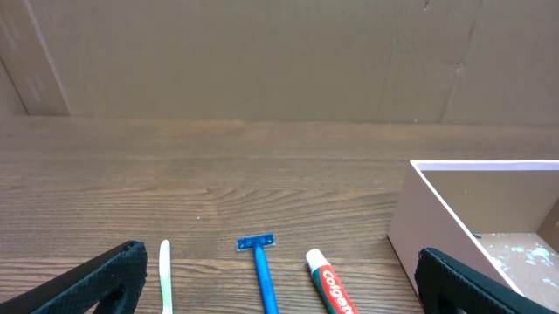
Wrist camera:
How far apart are the point at 177,112 and the toothbrush at pixel 164,275 in real space, point to point?
The distance is about 40.4 centimetres.
how far away is the point at 177,112 from the camera in this shot
60.1 centimetres or so.
What's the z-distance of the toothbrush at pixel 164,275 from the camera?
It's about 27.2 centimetres away.
How far from the camera would you say the point at 125,33 is?
Roughly 51.8 centimetres.
which one is more distant the point at 182,196 or the point at 404,287
I'd go with the point at 182,196.
How far from the camera would you say the point at 126,193 is?
The point at 126,193 sits about 38.9 centimetres away.
For this image, determine the depth of the point at 154,172.
Around 43.5 centimetres.
